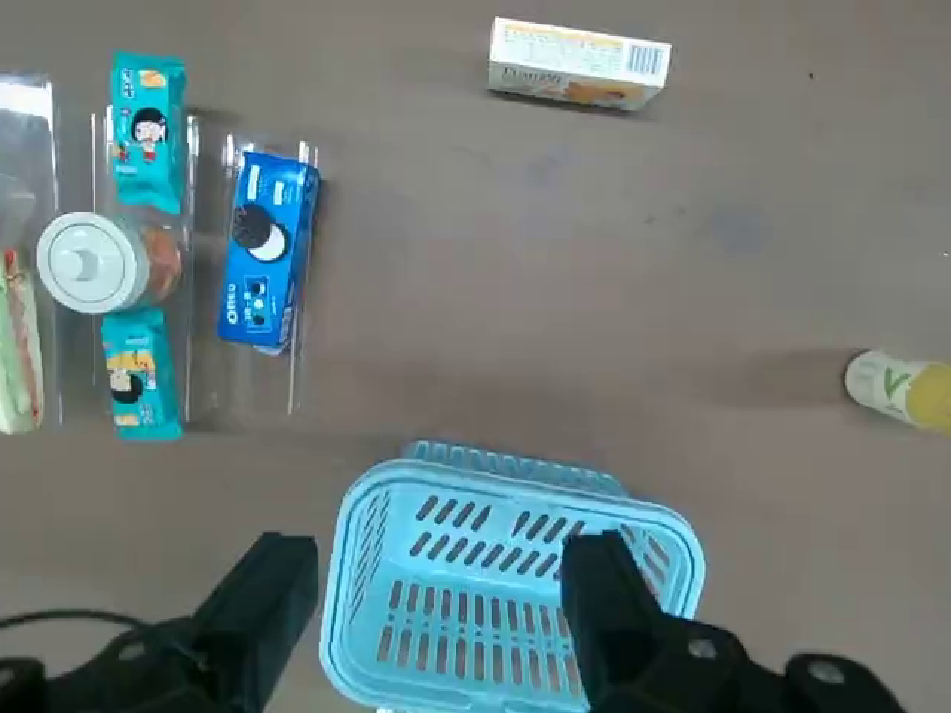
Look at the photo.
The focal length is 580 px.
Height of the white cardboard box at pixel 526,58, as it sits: 9.4 centimeters.
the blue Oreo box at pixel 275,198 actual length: 17.5 centimeters.
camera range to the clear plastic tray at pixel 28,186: 59.8 centimeters.
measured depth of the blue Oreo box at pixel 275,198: 52.3 centimeters.
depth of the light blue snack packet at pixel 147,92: 46.7 centimeters.
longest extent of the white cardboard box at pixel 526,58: 15.3 centimeters.
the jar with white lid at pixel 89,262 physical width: 7.3 centimeters.
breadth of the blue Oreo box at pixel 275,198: 7.0 centimeters.
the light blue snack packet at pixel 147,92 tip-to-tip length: 11.7 centimeters.
